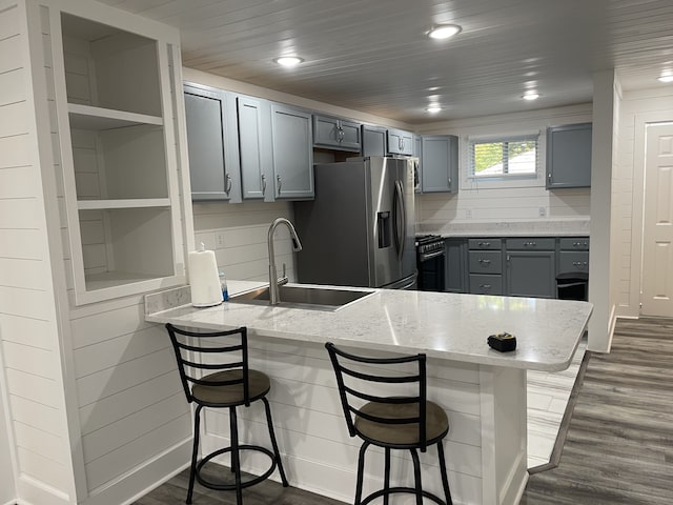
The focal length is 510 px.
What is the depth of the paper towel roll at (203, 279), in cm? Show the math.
Endpoints: (201, 243), (209, 307)
Real span ≈ 32.6 cm
Apparent span = √((209 - 201)² + (307 - 243)²) = 64 px
Depth = focal length × real span / apparent span = 510 × 32.6 / 64 = 259.8 cm
